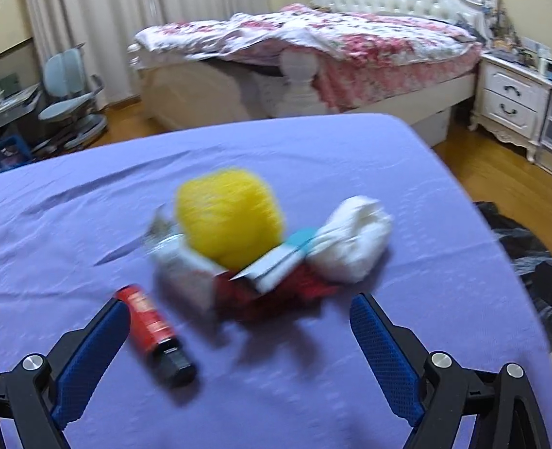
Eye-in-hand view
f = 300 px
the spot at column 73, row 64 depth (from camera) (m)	1.67
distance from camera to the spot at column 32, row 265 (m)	0.21
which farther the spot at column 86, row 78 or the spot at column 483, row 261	spot at column 86, row 78
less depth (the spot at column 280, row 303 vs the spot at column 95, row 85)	spot at column 280, row 303
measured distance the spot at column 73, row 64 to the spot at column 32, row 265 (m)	2.36
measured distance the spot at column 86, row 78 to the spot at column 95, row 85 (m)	0.13
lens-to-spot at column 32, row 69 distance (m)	1.71
